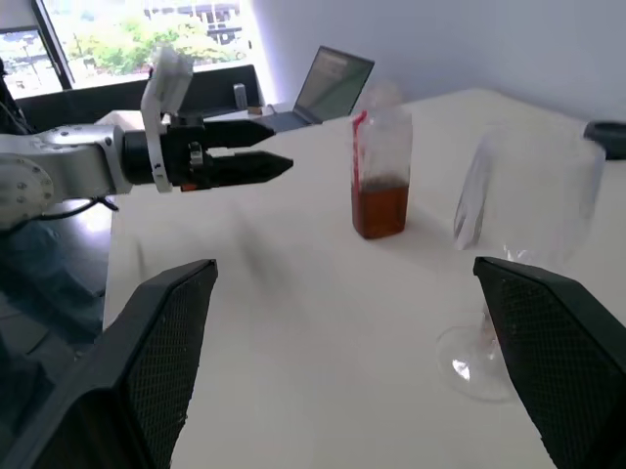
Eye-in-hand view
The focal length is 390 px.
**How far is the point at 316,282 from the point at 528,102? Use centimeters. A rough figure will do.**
66

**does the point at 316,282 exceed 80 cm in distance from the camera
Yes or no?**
no

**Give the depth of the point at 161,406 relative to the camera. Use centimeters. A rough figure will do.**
7

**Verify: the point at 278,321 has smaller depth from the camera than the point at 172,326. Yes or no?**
no

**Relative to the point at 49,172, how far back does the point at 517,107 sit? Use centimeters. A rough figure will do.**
45

